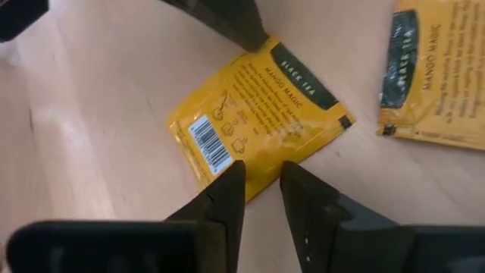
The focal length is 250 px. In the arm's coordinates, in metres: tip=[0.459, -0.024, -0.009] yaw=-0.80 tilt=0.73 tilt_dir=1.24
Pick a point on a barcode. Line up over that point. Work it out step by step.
Barcode: pixel (208, 144)
Where the gripper would land: (265, 177)
Offset right in the image ~ -0.029 m
Offset up in the image ~ 0.017 m
Image right, in the arm's axes = (cos(yaw), sin(yaw)) = (cos(-0.80), sin(-0.80)) = (0.697, -0.717)
Image up, in the arm's axes = (-sin(yaw), cos(yaw)) = (0.717, 0.697)
Move = offset right * image right + offset up * image up = -0.029 * (0.697, -0.717) + 0.017 * (0.717, 0.697) = (-0.008, 0.033) m
Goal = tip + move = (0.459, -0.024) + (-0.008, 0.033) = (0.451, 0.009) m
Length of the move = sqrt((-0.008)**2 + 0.033**2) = 0.034 m
Already lined up (within 0.02 m)? 0.034 >= 0.02, so no
